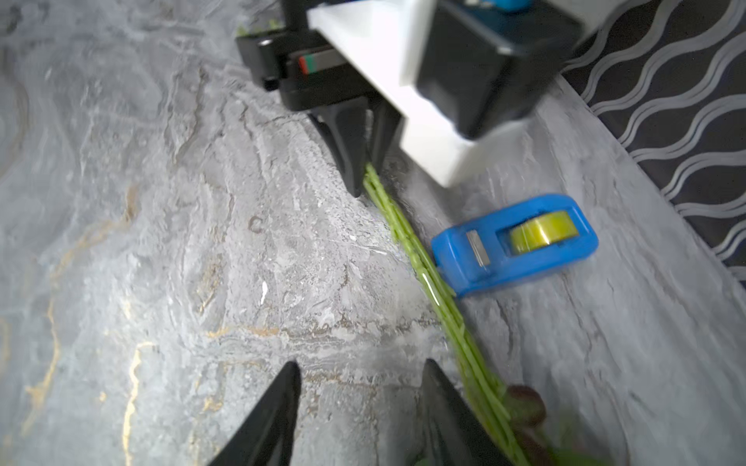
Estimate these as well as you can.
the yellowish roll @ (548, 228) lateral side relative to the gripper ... right
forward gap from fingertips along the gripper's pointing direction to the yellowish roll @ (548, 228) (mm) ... 107
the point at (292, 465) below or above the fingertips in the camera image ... below
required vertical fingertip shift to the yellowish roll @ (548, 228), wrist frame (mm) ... up: 3
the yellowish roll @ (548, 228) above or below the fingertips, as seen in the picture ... above
